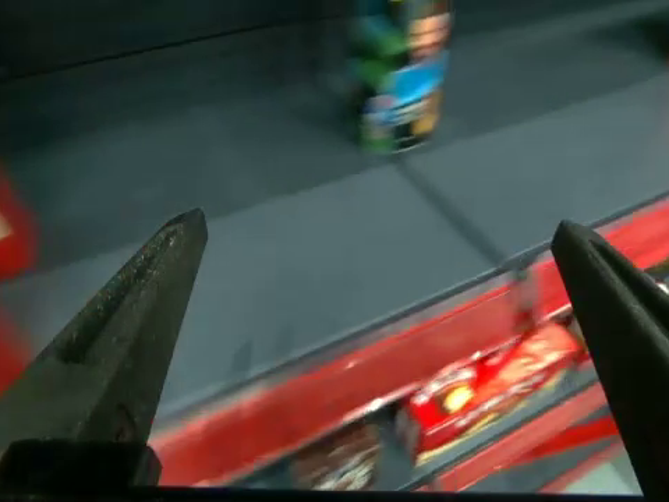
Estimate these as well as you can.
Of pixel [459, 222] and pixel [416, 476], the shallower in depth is pixel [459, 222].
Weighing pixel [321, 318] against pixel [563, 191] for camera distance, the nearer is pixel [321, 318].
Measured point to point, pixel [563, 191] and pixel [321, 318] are 8.1 inches apart.
